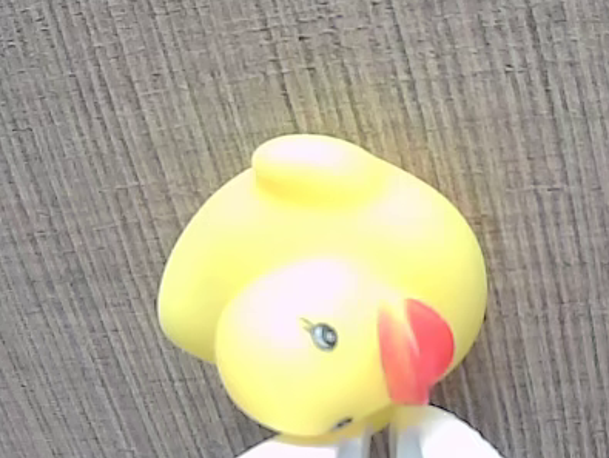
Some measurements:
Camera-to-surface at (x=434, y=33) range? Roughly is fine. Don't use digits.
Nine centimetres
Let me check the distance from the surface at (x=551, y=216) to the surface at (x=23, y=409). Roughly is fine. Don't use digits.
Nine centimetres
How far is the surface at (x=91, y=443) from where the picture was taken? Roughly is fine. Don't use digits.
Thirteen centimetres
